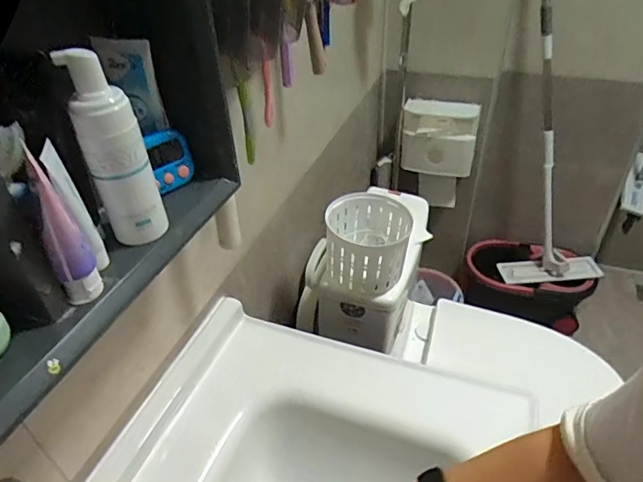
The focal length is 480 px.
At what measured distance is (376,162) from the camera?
1.575 meters

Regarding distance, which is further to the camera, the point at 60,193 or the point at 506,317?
the point at 506,317

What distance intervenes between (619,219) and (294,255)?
1.365 m

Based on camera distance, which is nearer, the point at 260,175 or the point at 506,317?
the point at 260,175

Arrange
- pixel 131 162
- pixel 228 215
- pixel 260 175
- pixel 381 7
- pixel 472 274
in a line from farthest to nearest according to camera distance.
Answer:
pixel 472 274
pixel 381 7
pixel 260 175
pixel 228 215
pixel 131 162

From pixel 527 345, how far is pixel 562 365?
9.4 centimetres

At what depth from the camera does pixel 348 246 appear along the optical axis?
817mm

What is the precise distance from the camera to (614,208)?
5.743 feet

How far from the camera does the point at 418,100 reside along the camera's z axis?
150.5cm

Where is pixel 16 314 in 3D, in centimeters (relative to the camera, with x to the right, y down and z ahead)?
(-21.9, 5.3, 34.2)

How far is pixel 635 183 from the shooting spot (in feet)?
5.676

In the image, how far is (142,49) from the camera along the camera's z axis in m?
0.418

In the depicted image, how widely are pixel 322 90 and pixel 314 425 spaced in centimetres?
82.6

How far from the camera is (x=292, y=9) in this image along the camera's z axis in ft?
2.046

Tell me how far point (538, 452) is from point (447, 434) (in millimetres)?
315

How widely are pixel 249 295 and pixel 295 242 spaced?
0.198 meters

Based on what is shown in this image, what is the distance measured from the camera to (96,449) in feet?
1.905

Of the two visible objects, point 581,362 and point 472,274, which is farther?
point 472,274

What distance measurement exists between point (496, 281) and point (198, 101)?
149.9 cm

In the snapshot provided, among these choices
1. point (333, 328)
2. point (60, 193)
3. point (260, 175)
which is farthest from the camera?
point (333, 328)

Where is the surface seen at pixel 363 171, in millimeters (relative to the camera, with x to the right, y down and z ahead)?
(131, -218, 1503)

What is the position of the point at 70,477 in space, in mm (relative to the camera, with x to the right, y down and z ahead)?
(-287, 270, 544)

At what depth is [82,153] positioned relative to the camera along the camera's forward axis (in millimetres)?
374
